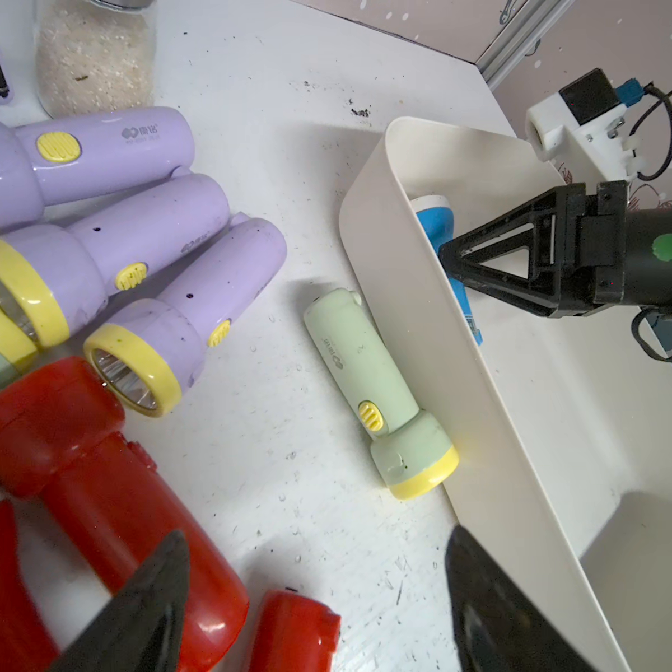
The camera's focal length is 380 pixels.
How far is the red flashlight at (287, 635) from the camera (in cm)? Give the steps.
True size ≈ 3.3 cm
Opposite edges: (257, 628), (335, 647)
Size in pixels = √((335 - 257)² + (647 - 628)²) = 80 px
Distance = focal length · true size / size in pixels = 380 · 3.3 / 80 = 15.7 cm
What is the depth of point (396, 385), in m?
0.222
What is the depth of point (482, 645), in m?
0.077
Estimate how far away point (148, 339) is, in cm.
15.6
